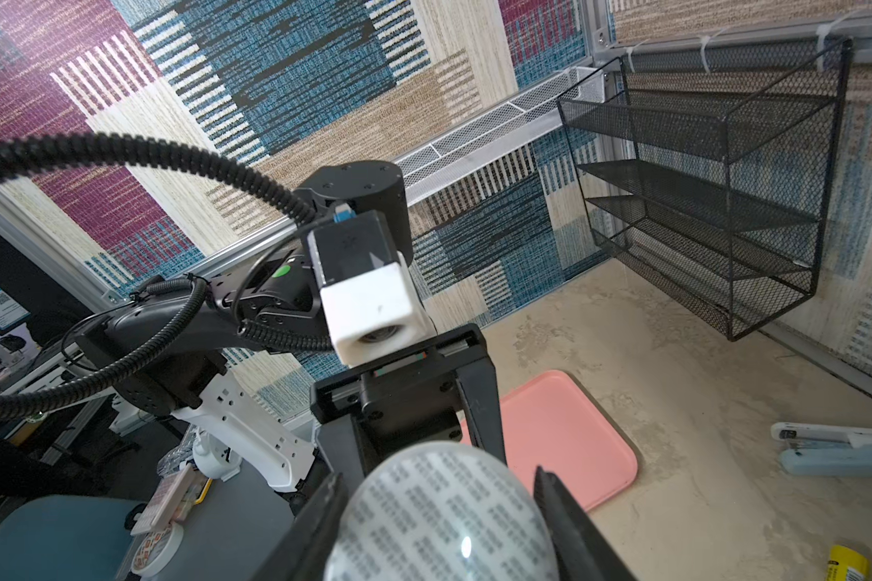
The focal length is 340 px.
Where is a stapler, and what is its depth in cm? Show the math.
Location: (826, 450)
Opposite edges: (842, 475), (846, 427)
Apparent span = √((846 − 842)² + (475 − 427)²) = 48 px
Real span ≈ 5.1 cm
Distance = focal length × real span / apparent span = 340 × 5.1 / 48 = 36.1 cm
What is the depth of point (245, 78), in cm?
55.4
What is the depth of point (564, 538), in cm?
7.4
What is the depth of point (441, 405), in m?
0.205
